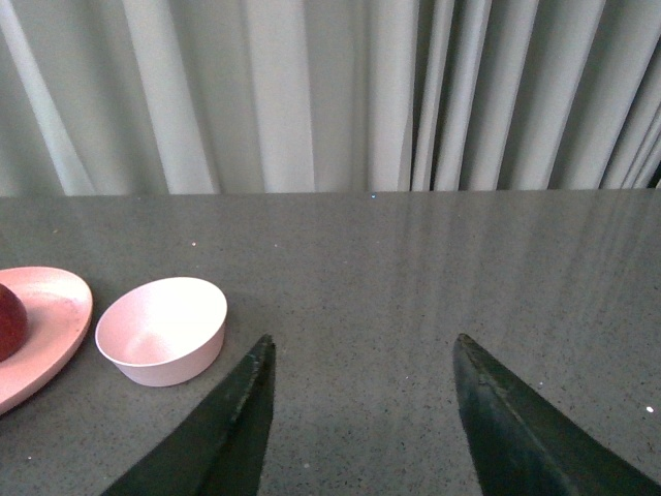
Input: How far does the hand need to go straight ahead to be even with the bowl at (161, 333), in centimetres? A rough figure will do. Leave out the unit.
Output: 25
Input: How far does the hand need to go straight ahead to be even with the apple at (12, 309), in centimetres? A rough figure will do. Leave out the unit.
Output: 24
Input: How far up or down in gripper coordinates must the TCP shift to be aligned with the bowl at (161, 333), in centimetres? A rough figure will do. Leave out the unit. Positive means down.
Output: 22
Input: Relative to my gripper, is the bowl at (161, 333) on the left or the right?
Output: left
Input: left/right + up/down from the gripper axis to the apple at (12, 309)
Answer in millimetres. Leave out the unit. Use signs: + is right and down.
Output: -320, 178
